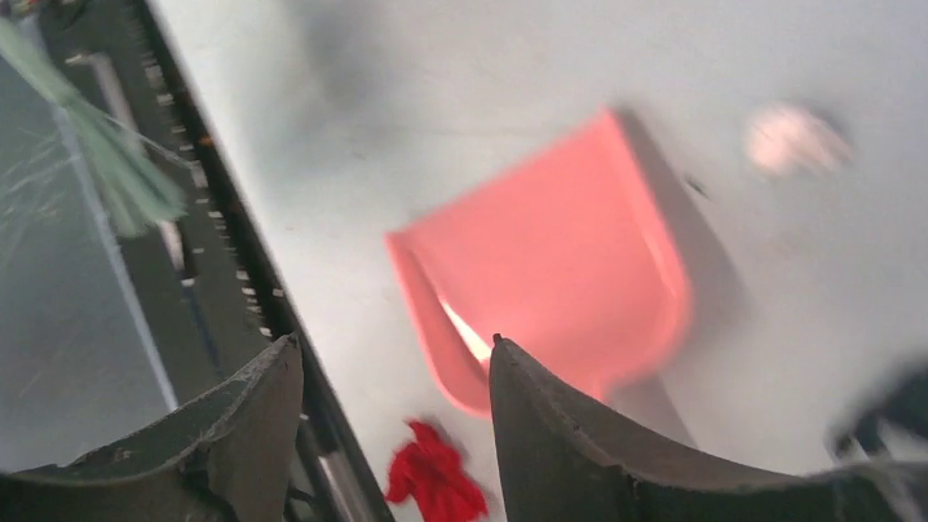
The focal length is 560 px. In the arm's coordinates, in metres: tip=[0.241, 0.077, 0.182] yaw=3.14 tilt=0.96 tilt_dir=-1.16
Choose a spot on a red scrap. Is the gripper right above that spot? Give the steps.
Red scrap: at (429, 477)
Spot straight below the gripper: (556, 303)
Error right in the image ≈ -0.070 m
Error up in the image ≈ -0.105 m
Image right, in the arm's axes = (cos(yaw), sin(yaw)) = (cos(3.14), sin(3.14)) = (-1.000, 0.002)
Image up, in the arm's axes = (-sin(yaw), cos(yaw)) = (-0.002, -1.000)
Move = error right × image right + error up × image up = -0.070 × (-1.000, 0.002) + (-0.105) × (-0.002, -1.000) = (0.070, 0.105) m
Target = tip + move = (0.241, 0.077) + (0.070, 0.105) = (0.311, 0.182) m
Length of the move = √(0.070² + 0.105²) = 0.126 m
Lined up (within 0.02 m)? 0.126 ≥ 0.02, so no
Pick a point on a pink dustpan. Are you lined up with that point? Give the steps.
Pink dustpan: at (539, 264)
Spot straight below the gripper: (556, 303)
Error right in the image ≈ -0.010 m
Error up in the image ≈ 0.021 m
Image right, in the arm's axes = (cos(yaw), sin(yaw)) = (cos(3.14), sin(3.14)) = (-1.000, 0.002)
Image up, in the arm's axes = (-sin(yaw), cos(yaw)) = (-0.002, -1.000)
Move = error right × image right + error up × image up = -0.010 × (-1.000, 0.002) + 0.021 × (-0.002, -1.000) = (0.010, -0.021) m
Target = tip + move = (0.241, 0.077) + (0.010, -0.021) = (0.251, 0.056) m
Length of the move = √(0.010² + (-0.021)²) = 0.023 m
Lined up (within 0.02 m)? 0.023 ≥ 0.02, so no
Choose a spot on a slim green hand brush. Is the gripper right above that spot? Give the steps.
Slim green hand brush: at (140, 194)
Spot straight below the gripper: (556, 303)
Error right in the image ≈ -0.167 m
Error up in the image ≈ 0.055 m
Image right, in the arm's axes = (cos(yaw), sin(yaw)) = (cos(3.14), sin(3.14)) = (-1.000, 0.002)
Image up, in the arm's axes = (-sin(yaw), cos(yaw)) = (-0.002, -1.000)
Move = error right × image right + error up × image up = -0.167 × (-1.000, 0.002) + 0.055 × (-0.002, -1.000) = (0.167, -0.055) m
Target = tip + move = (0.241, 0.077) + (0.167, -0.055) = (0.408, 0.022) m
Length of the move = √(0.167² + (-0.055)²) = 0.176 m
Lined up (within 0.02 m)? 0.176 ≥ 0.02, so no
